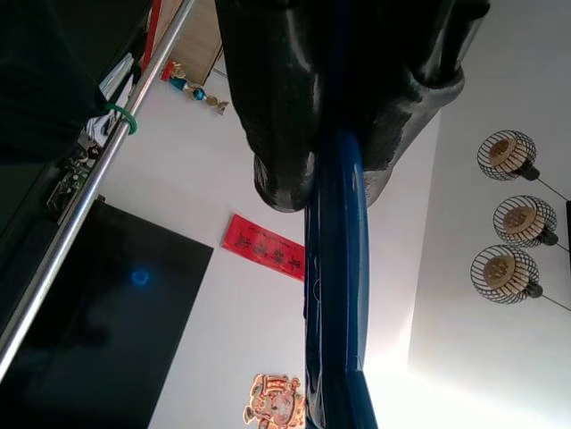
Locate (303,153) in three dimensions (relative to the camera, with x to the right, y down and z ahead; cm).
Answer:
(0.4, -1.2, 6.9)

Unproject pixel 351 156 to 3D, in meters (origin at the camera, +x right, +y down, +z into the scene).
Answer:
(0.012, -0.011, 0.064)

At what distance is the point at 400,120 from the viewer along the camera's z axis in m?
0.06

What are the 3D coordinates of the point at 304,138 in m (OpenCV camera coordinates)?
(0.004, -0.015, 0.066)

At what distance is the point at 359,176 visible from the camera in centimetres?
6.4

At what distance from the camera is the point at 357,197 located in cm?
6.3

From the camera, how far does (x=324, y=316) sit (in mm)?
63

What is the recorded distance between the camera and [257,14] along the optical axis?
0.07 m

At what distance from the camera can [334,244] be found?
63mm

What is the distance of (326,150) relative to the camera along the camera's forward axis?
0.07 m

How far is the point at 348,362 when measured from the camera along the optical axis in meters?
0.06

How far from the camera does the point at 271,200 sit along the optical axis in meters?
0.09
